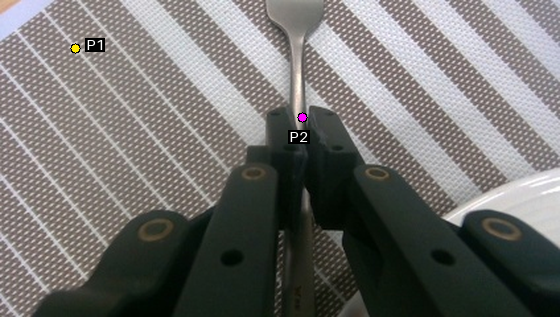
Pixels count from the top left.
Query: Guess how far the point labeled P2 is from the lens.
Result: roughly 4in
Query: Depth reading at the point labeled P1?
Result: roughly 4in
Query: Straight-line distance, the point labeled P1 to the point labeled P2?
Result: roughly 4in
